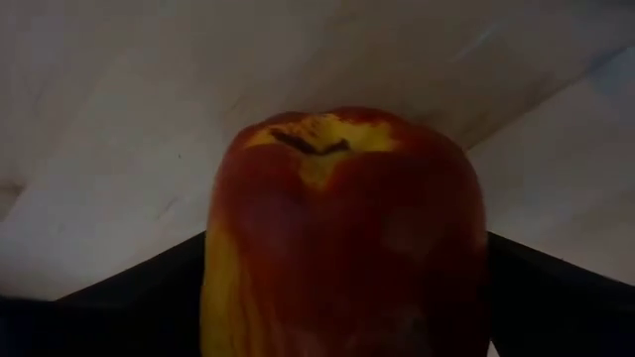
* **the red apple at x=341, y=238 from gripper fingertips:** 47mm
